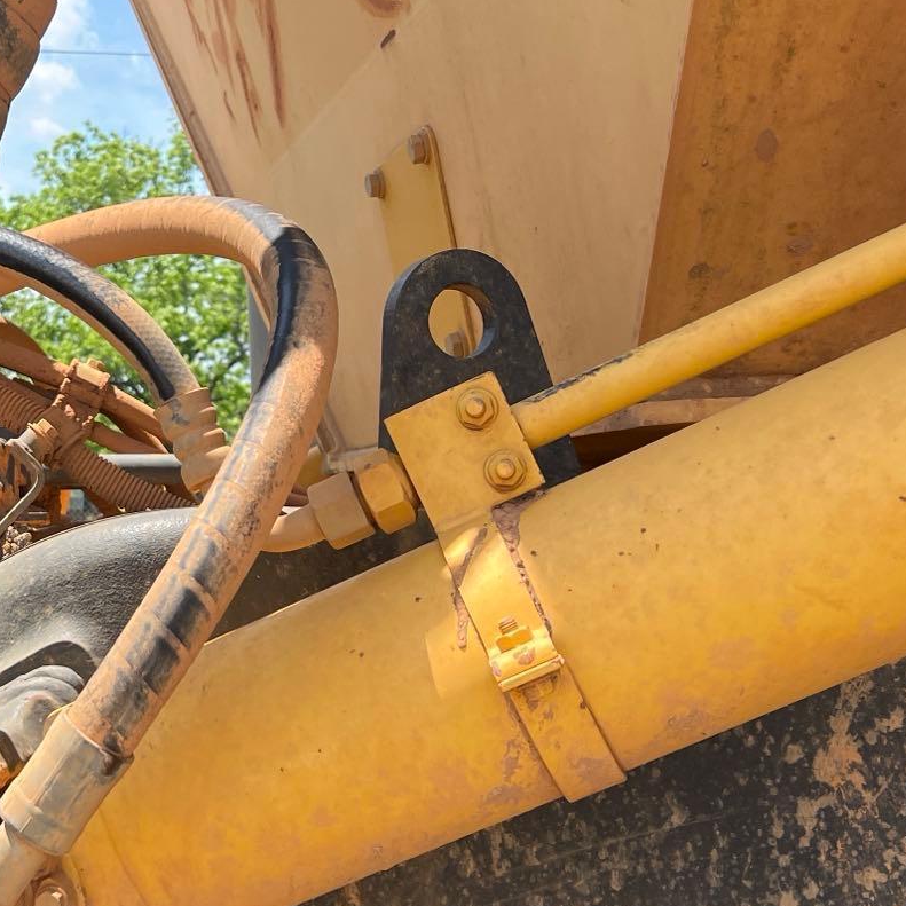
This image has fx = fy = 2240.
How far does the yellow hose clamp at x=490, y=573 lie from the point of view of this shot, in m?
Answer: 1.22 meters.
How far does pixel x=471, y=871 lie from the point of view of this shot, in m?
Answer: 1.36 meters.
How far does pixel x=578, y=646 lie from the point of view of this shot, in m?
Answer: 1.21 meters.
How far does pixel x=404, y=809 lie from the point of view of this shot, in m?
Answer: 1.23 meters.
How far does pixel x=58, y=641 lie from the point of view of this shot, in m?
Answer: 1.36 meters.
